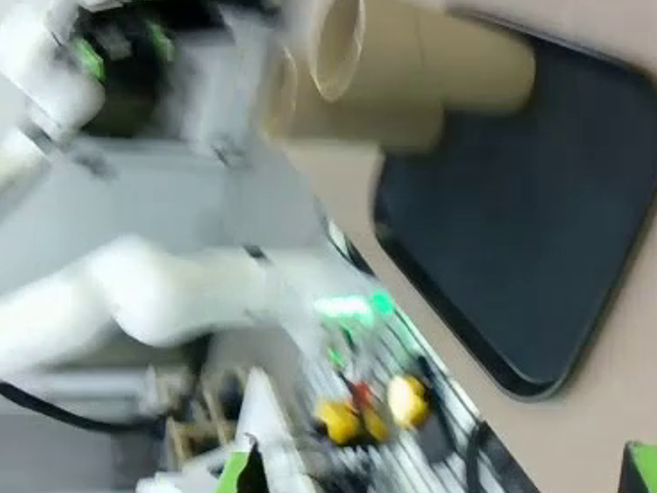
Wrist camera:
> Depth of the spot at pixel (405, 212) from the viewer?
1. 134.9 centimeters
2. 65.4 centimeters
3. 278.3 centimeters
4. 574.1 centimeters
2. 65.4 centimeters
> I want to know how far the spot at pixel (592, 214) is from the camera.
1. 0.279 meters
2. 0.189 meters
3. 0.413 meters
3. 0.413 meters
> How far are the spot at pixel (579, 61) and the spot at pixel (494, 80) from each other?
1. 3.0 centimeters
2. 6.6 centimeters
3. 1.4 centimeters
2. 6.6 centimeters
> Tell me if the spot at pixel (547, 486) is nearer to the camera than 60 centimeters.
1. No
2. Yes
2. Yes
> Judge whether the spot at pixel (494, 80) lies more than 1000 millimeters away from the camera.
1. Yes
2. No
2. No
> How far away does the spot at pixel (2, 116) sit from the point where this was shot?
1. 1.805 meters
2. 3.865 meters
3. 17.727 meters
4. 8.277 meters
2. 3.865 meters
